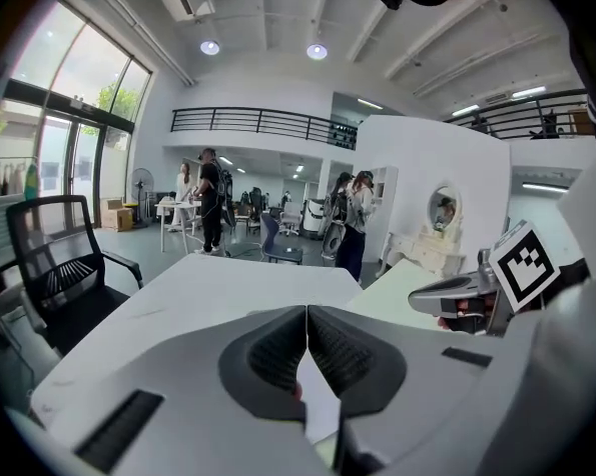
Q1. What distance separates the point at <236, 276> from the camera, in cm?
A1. Close to 51.1 cm.

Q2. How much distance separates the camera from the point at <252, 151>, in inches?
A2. Close to 187.7 in.

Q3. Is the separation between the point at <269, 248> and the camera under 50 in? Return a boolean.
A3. False

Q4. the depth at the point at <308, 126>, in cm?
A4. Close to 439.0 cm.

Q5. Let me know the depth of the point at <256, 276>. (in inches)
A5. I'd say 21.0 in.

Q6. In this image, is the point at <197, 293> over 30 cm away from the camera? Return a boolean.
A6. True

